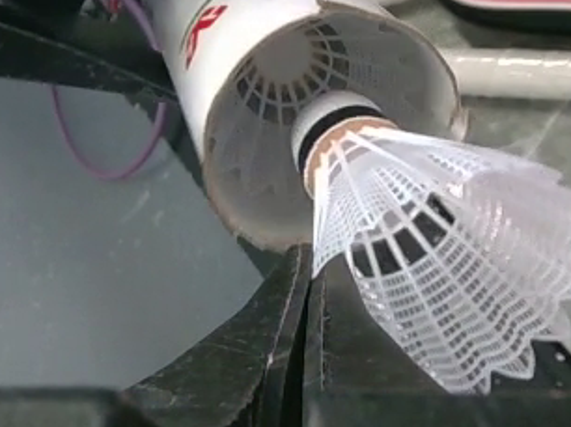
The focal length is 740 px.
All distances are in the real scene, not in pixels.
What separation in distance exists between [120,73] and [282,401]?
199mm

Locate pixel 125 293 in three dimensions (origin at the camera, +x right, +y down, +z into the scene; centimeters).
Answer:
(-11.4, 5.7, 54.2)

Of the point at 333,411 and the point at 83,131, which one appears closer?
the point at 333,411

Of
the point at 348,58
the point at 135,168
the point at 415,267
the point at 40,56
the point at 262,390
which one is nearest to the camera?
the point at 262,390

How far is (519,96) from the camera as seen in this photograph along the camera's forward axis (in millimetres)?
378

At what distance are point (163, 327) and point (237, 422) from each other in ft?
1.537

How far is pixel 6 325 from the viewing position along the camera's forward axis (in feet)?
2.013

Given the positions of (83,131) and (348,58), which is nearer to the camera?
(348,58)

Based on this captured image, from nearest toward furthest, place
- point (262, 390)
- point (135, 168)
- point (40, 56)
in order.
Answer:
point (262, 390) → point (40, 56) → point (135, 168)

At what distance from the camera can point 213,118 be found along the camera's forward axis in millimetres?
167

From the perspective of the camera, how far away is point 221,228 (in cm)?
49.7

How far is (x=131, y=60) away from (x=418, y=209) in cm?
14.3

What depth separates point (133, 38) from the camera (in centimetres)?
27.7

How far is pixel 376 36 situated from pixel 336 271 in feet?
0.271

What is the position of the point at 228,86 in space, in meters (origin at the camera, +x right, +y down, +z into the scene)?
(-0.013, -0.028, 0.164)

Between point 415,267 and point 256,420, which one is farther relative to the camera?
point 415,267

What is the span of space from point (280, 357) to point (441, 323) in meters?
0.073

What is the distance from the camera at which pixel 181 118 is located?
1.699ft

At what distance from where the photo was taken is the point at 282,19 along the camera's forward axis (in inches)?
6.42

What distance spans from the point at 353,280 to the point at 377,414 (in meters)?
0.089

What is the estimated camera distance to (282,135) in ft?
0.683

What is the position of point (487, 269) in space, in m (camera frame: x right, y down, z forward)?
(0.044, 0.012, 0.156)

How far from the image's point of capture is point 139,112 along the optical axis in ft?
1.775
